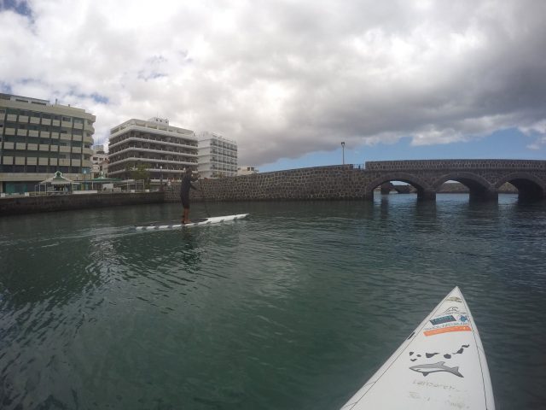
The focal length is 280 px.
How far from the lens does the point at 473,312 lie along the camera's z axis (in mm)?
4758

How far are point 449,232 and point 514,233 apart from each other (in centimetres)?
255

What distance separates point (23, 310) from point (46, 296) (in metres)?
0.70

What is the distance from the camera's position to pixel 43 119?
186 ft

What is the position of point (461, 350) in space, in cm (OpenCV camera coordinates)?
(211, 162, 308)

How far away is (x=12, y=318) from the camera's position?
502cm

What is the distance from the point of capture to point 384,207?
2900 cm

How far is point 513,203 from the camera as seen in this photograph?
33031 millimetres

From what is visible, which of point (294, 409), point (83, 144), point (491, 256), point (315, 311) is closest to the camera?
point (294, 409)

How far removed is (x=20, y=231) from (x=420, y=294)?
868 inches

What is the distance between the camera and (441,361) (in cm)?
292

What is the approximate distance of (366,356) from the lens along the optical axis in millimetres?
3588

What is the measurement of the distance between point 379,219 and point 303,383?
54.7 feet

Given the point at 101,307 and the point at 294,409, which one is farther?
the point at 101,307

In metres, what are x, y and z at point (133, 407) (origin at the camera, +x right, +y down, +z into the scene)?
(-1.44, 2.09, 2.86)

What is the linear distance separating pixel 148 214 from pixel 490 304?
89.0ft

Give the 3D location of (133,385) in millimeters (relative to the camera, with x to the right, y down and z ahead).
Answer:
(-1602, 2072, 3172)

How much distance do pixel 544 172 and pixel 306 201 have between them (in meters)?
30.7

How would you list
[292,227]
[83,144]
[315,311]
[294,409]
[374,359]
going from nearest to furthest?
1. [294,409]
2. [374,359]
3. [315,311]
4. [292,227]
5. [83,144]

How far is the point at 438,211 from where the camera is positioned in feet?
78.4

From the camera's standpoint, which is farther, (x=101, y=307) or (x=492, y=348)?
(x=101, y=307)

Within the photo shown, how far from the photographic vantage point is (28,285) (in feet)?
22.4

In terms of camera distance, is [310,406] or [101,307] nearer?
[310,406]
